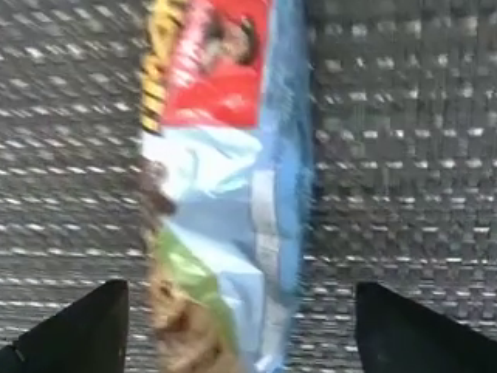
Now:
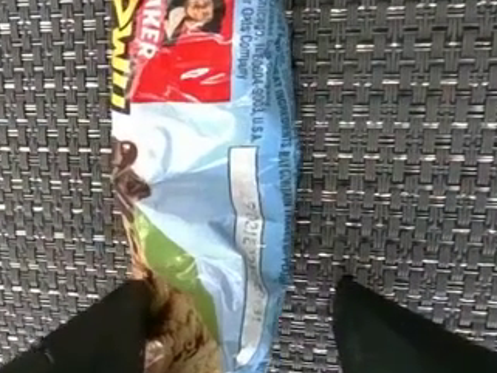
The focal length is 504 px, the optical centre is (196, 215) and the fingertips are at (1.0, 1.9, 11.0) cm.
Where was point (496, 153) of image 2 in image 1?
out of view
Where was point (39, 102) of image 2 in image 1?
[66, 125]
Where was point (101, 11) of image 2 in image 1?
[134, 39]
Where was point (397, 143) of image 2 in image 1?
[417, 150]
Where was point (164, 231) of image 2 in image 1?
[189, 248]
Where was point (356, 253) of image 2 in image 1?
[384, 255]
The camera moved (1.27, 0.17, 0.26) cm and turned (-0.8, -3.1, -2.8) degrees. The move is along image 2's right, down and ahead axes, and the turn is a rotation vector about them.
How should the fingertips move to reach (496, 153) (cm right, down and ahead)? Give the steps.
Same point in image 1: out of view, so can't triangulate
Depth ≈ 9.3 cm
Right of the camera = (x − centre x) × depth ÷ focal length = (496 − 196) × 9.3 ÷ 504 = 5.5 cm
Down from the camera = (y − centre y) × depth ÷ focal length = (153 − 215) × 9.3 ÷ 504 = -1.1 cm
From the fingertips = (right, down, depth) − fingertips = (5.5, -1.1, 9.3) − (1.0, 1.9, 11.0) = (4.5, -3.0, -1.7) cm
Would the fingertips close on that exact spot? no
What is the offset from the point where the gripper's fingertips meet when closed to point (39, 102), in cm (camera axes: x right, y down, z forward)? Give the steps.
Same point in image 1: (66, 125)
Lens distortion: small
Without the rotation = (66, 125) rotated by (0.8, 3.1, 2.8) degrees = (99, 113)
Shift in x = 99 − 39 = 60 px
Pixels from centre = 99 − 196 = -97 px
Depth = (focal length × move right − pixels from centre × move ahead) ÷ shift = (504 × 1.27 − (-97) × 0.26) ÷ 60 = (640.08 − (-25.22)) ÷ 60 = 665.3 ÷ 60 = 11.1 cm
Right of the camera = (x − centre x) × depth ÷ focal length = (39 − 196) × 11.1 ÷ 504 = -3.5 cm
Down from the camera = (y − centre y) × depth ÷ focal length = (102 − 215) × 11.1 ÷ 504 = -2.5 cm
From the fingertips = (right, down, depth) − fingertips = (-3.5, -2.5, 11.1) − (1.0, 1.9, 11.0) = (-4.5, -4.4, 0.1) cm
Would the fingertips close on that exact spot? no
